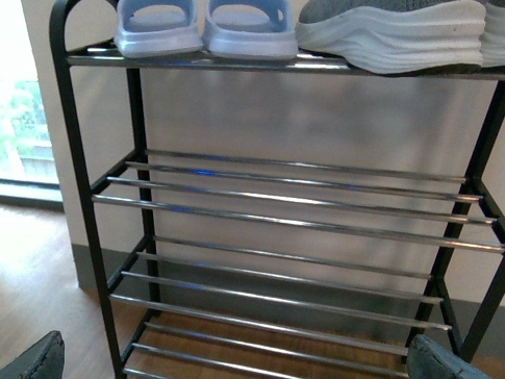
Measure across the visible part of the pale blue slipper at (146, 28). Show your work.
True size: about 8.7 cm
Opposite edges: (118, 28), (196, 28)
Size in the image = 196 - 118 = 78 px
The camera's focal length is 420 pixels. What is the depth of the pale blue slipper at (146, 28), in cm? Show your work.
Distance = focal length * true size / size in the image = 420 * 8.7 / 78 = 46.8 cm
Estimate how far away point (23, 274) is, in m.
1.13
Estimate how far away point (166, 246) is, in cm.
83.4
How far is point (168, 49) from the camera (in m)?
0.45
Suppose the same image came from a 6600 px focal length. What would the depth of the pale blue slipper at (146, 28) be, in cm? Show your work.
Distance = focal length * true size / size in the image = 6600 * 8.7 / 78 = 736.2 cm
